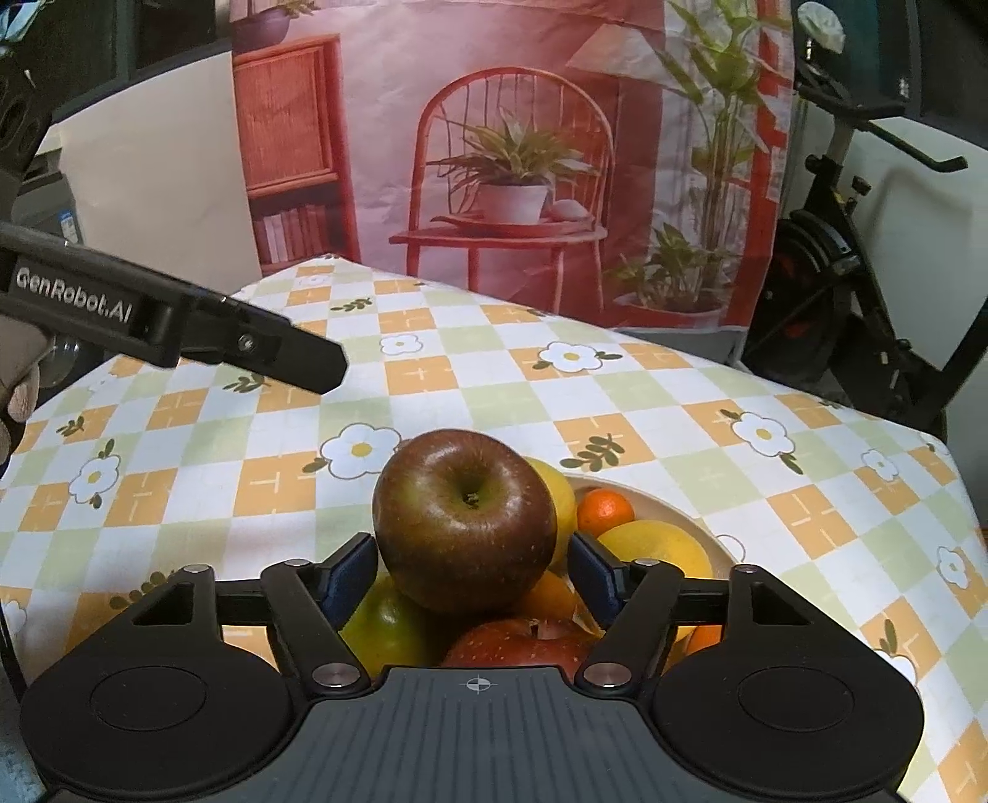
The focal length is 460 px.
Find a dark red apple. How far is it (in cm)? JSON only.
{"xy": [464, 517], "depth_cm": 12.3}
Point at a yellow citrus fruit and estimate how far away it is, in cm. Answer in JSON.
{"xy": [636, 539], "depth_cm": 17.0}
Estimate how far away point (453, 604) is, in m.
0.126
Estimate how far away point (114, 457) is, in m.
0.297
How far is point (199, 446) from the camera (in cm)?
30.8
